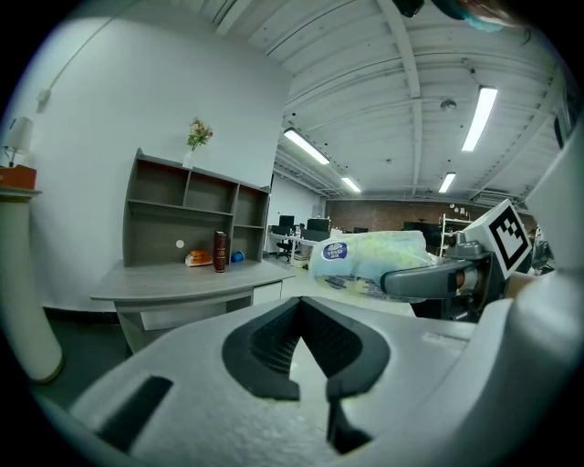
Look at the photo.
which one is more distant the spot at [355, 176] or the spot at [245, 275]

The spot at [355, 176].

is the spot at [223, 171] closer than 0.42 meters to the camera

No.

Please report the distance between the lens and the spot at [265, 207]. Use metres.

Approximately 1.06 meters.

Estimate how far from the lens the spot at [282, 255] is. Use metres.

Approximately 4.11 meters.

